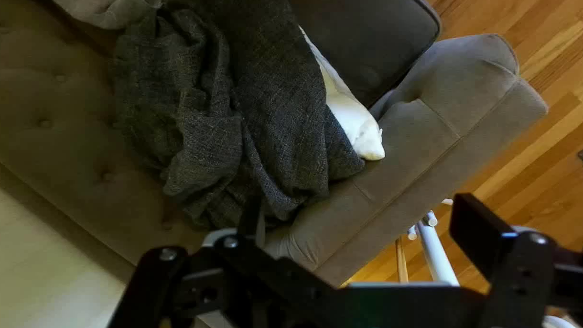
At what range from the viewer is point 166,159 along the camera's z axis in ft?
2.274

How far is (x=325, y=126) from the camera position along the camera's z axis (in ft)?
1.825

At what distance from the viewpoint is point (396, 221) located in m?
0.606

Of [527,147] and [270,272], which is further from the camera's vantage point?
[527,147]

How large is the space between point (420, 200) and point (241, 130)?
0.328 meters

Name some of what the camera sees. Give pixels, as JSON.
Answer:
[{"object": "hanger", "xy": [402, 261]}]

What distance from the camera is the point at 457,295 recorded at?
0.092 meters

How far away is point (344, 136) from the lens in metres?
0.555

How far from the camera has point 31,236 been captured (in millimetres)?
644

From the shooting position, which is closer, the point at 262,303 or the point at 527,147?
the point at 262,303

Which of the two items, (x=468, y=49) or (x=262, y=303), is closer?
(x=262, y=303)

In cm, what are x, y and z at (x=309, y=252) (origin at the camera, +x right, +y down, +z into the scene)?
(3.2, 16.0, 63.2)

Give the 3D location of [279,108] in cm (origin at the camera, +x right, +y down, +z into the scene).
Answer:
(-2.0, -9.2, 57.7)

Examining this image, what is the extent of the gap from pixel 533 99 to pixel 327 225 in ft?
1.220

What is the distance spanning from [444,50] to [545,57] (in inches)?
28.02

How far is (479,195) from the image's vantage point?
1251 mm

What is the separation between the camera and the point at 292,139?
576 millimetres

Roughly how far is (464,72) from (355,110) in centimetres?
17.6
